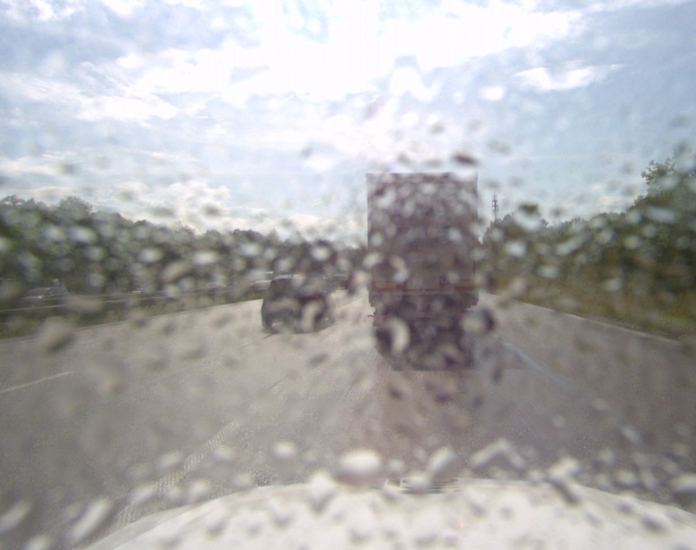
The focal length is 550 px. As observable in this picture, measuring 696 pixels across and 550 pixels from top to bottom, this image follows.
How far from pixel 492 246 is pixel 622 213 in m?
32.0

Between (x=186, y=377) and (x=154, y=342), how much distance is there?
4.73 meters

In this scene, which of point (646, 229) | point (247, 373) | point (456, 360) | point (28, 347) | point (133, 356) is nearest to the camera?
point (247, 373)

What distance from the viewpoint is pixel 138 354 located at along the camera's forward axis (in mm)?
11287

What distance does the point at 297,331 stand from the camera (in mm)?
15341

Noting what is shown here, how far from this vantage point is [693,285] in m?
23.7

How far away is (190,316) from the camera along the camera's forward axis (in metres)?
22.1

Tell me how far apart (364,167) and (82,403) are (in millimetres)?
7543

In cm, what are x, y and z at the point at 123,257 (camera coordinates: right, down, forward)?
(-2867, -231, 7499)

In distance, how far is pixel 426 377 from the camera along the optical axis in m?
7.87

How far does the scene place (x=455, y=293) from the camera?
1245 centimetres

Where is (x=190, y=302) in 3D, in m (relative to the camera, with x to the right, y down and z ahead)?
(-8.58, 1.51, 31.76)

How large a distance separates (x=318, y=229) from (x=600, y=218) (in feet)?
115

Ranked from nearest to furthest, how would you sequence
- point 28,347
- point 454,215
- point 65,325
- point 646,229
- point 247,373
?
point 247,373 < point 454,215 < point 28,347 < point 65,325 < point 646,229

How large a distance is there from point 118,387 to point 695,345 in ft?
33.8

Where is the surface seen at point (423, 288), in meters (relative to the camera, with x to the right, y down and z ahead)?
(1.81, 0.31, 12.53)

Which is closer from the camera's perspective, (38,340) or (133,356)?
(133,356)

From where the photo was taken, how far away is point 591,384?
7.03m

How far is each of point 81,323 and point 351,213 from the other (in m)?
10.6

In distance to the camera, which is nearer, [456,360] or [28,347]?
[456,360]

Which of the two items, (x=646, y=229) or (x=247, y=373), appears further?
(x=646, y=229)

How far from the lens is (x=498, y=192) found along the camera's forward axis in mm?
12176

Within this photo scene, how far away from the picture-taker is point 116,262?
243 ft
